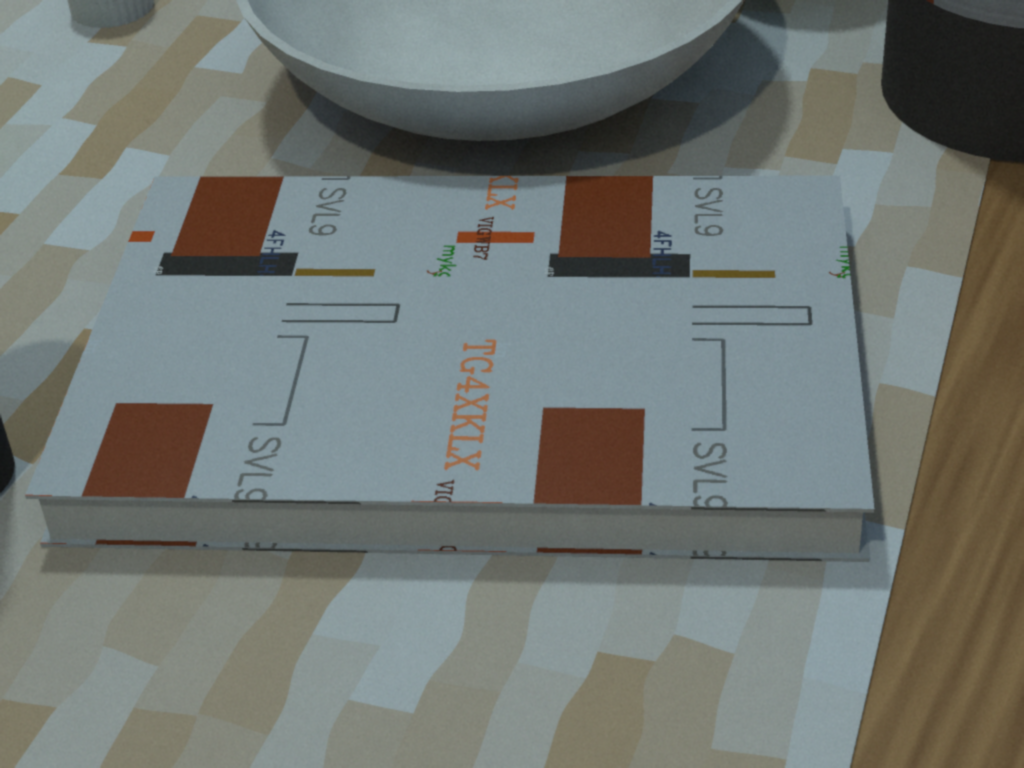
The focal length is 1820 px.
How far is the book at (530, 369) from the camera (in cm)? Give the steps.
Physical span ≈ 17.7 cm
Edge pixels: (77, 369), (859, 369)
Span in pixels = 859 - 77 = 782 px
Distance = focal length * physical span / span in pixels = 1820 * 17.7 / 782 = 41.2 cm
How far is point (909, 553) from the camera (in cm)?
38.2
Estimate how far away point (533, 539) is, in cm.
38.5
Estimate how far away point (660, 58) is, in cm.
46.7
